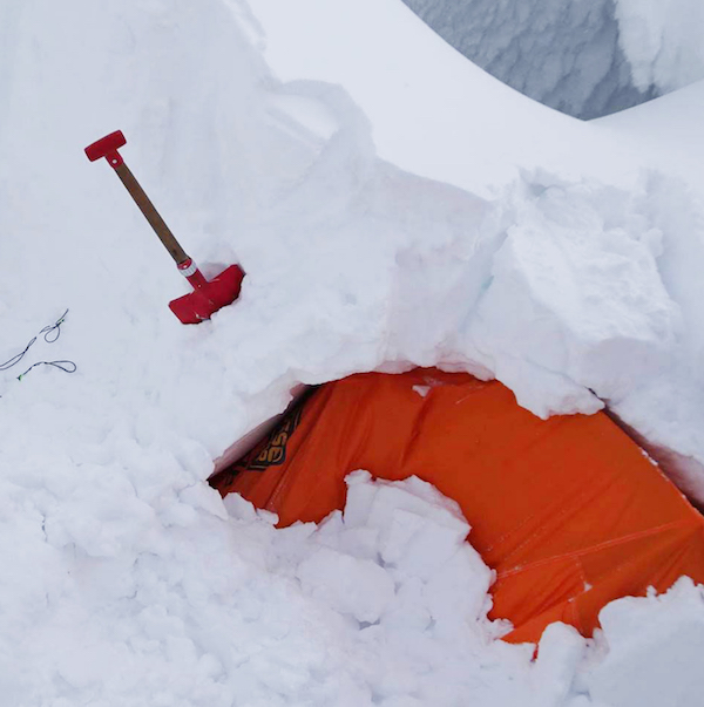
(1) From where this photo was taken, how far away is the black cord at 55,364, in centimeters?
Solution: about 340.0 centimeters
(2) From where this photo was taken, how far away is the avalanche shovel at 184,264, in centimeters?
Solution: about 305.8 centimeters
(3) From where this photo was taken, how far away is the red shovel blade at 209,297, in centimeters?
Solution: about 315.1 centimeters
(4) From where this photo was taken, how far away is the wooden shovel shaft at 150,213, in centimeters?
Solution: about 301.8 centimeters
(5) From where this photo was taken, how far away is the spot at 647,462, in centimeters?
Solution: about 305.2 centimeters
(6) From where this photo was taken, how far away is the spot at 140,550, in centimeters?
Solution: about 301.1 centimeters
